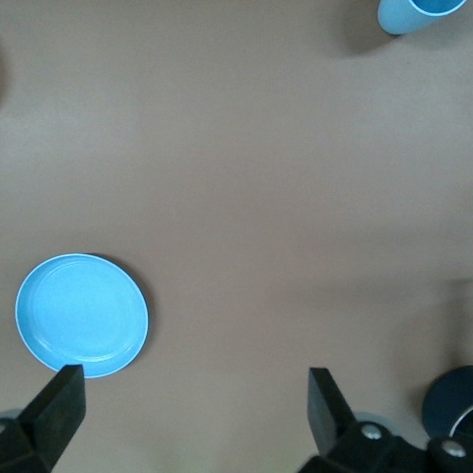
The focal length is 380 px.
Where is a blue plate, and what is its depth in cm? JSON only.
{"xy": [81, 314], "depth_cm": 58.6}
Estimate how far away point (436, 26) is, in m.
0.51
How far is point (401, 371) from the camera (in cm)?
60.9
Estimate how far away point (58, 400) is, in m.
0.13
